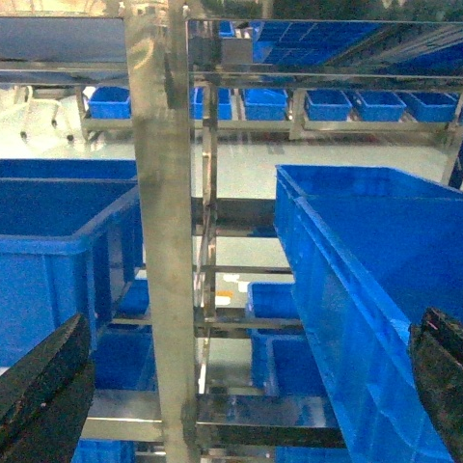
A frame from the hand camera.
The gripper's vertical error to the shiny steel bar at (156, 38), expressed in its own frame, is 5.6 cm up.
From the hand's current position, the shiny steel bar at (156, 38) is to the left.
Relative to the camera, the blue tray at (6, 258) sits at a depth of 41.7 cm.
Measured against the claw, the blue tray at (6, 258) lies left.
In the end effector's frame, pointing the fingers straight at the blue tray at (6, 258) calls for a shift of 23.8 cm left and 15.8 cm down.
